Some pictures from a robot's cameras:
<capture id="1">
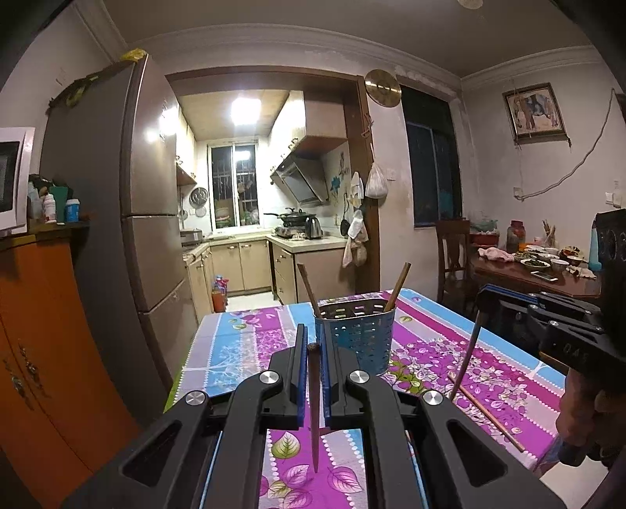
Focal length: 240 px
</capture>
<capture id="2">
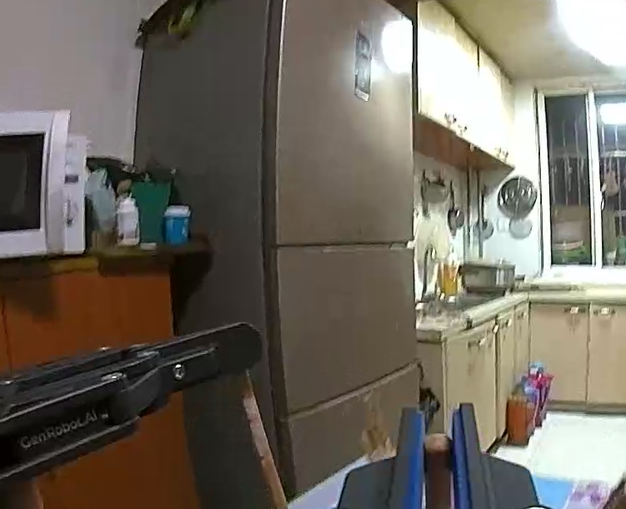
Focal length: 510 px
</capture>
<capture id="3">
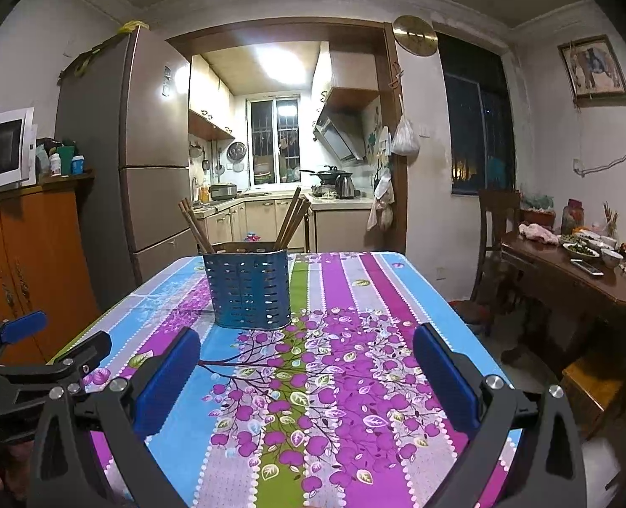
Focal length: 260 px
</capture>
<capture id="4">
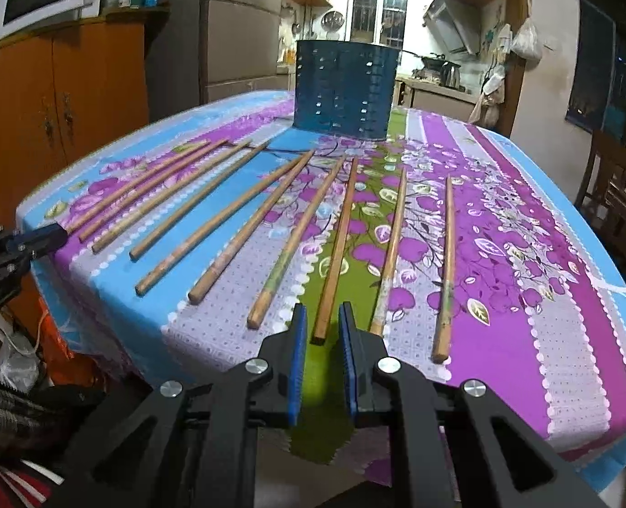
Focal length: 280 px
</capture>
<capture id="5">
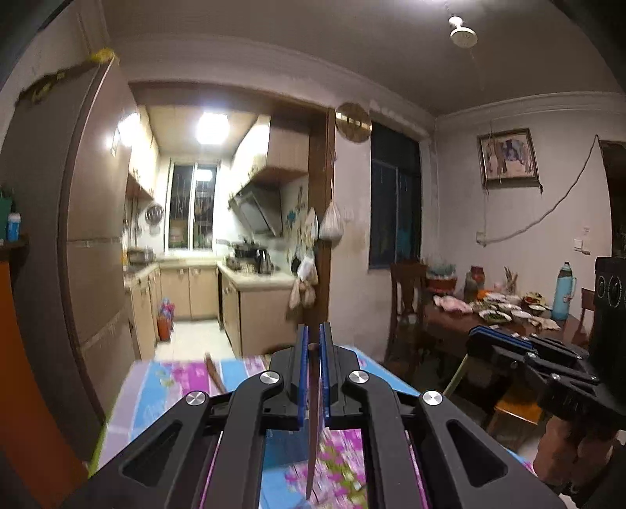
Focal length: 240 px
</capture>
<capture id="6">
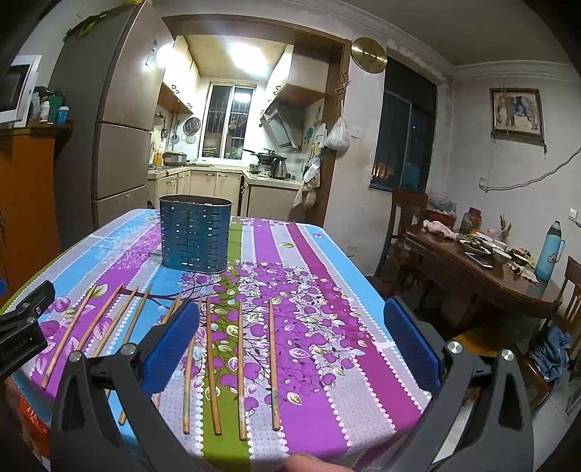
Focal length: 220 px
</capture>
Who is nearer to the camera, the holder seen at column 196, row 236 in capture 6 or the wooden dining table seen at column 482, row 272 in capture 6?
holder
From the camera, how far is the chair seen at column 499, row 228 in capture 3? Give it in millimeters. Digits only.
1593
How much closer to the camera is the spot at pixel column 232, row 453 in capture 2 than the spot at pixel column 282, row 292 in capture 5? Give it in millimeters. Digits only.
674
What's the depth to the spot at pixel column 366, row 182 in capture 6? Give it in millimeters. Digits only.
1728
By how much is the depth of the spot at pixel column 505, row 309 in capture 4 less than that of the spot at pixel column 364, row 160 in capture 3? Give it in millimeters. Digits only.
2194
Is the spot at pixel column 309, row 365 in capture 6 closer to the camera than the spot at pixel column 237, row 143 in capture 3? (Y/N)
Y
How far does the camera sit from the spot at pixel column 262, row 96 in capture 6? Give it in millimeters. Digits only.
3152
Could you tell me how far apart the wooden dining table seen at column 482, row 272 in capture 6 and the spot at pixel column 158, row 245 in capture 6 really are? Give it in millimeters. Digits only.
1088
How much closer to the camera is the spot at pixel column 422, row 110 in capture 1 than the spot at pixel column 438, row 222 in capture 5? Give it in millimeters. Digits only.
496
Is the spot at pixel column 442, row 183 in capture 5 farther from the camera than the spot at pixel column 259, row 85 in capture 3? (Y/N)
N
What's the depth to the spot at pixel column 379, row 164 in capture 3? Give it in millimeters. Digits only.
1924
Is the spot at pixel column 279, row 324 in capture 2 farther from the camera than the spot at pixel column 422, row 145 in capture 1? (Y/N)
N
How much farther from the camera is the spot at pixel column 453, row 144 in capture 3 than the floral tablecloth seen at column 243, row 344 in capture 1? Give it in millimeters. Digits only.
939
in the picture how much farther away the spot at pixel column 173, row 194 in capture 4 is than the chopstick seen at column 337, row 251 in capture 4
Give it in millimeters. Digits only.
54
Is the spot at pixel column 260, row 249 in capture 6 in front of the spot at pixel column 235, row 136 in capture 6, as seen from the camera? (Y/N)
Y
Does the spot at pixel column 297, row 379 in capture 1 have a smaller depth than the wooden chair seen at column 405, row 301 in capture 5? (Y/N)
Y
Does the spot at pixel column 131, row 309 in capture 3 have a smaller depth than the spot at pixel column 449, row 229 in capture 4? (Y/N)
N
